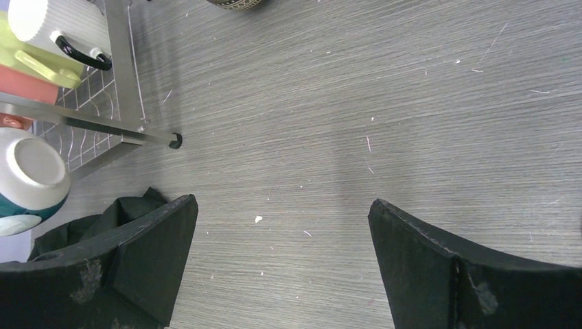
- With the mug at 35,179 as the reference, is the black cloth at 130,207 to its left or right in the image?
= right
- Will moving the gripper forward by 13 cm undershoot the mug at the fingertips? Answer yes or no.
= No.
